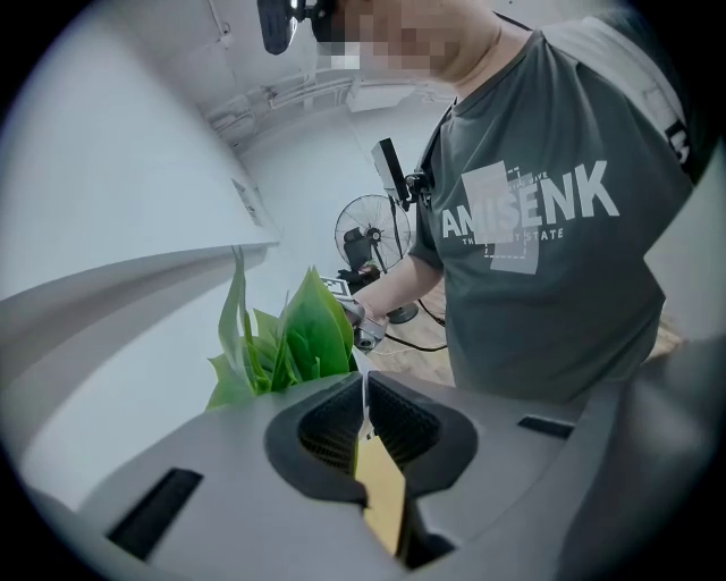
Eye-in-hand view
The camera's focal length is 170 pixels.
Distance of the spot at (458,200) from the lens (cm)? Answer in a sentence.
The distance from the camera to the spot at (458,200) comes out to 17.6 centimetres.
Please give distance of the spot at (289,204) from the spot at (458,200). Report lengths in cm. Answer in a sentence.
Measured point to point, the spot at (289,204) and the spot at (458,200) are 261.3 centimetres apart.
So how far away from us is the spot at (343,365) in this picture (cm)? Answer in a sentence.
The distance from the camera to the spot at (343,365) comes out to 10.7 centimetres.
